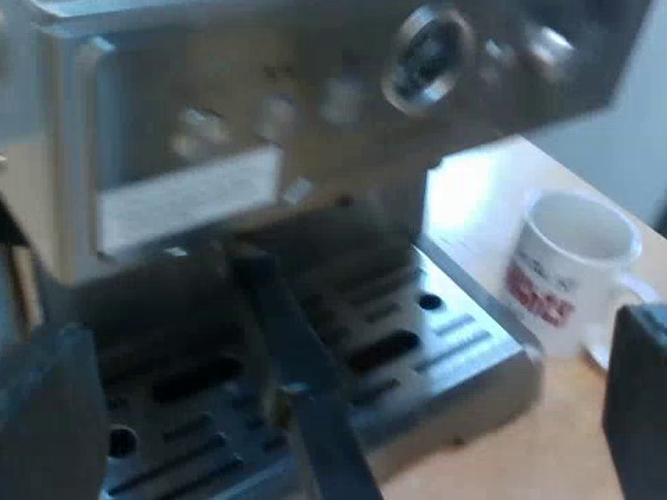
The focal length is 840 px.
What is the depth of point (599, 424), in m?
0.571
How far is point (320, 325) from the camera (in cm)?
51.9
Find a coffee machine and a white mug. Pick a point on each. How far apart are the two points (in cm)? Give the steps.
Coffee machine: at (178, 49), depth ≈ 24.9 cm
White mug: at (567, 278), depth ≈ 56.5 cm
Gap across the image ≈ 22.7 cm
Depth gap = 56.5 - 24.9 = 31.6 cm
Total distance = sqrt(gap across the image^2 + depth gap^2) = sqrt(22.7^2 + 31.6^2) = 38.9 cm
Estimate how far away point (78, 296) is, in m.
0.430
